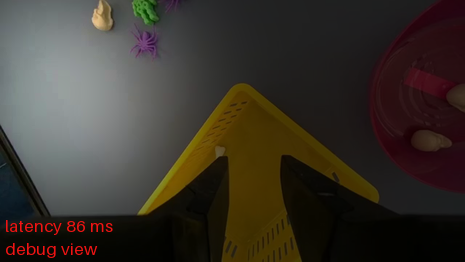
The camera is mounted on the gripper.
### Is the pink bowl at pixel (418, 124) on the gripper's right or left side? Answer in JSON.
{"result": "right"}

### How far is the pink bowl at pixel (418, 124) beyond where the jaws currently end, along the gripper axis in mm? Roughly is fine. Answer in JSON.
{"result_mm": 67}

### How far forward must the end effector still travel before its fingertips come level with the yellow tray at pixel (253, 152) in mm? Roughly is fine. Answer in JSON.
{"result_mm": 94}

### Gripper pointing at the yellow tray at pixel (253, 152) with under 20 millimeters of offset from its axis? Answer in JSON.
{"result": false}

